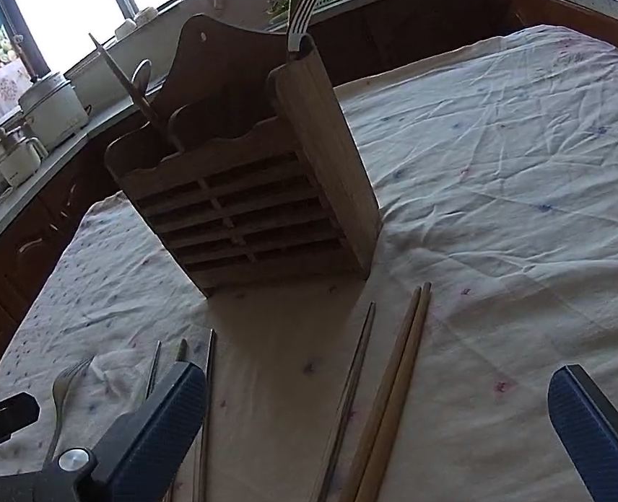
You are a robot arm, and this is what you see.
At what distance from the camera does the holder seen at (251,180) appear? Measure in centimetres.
25.2 centimetres
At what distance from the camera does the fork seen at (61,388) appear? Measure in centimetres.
32.6 centimetres
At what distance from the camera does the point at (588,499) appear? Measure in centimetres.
12.3 centimetres
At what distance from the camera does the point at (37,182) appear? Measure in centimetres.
122.6 centimetres
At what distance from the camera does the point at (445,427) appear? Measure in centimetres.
18.0 centimetres
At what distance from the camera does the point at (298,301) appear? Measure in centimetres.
29.4 centimetres
